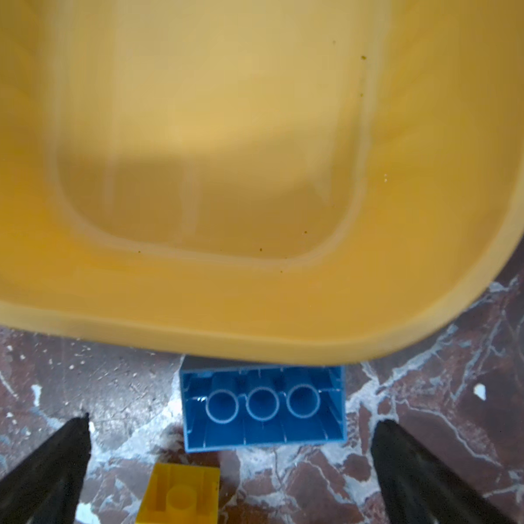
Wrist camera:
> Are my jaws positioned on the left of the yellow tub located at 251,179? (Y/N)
Y
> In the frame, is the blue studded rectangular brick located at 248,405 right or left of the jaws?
right
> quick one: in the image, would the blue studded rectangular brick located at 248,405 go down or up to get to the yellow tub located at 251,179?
up
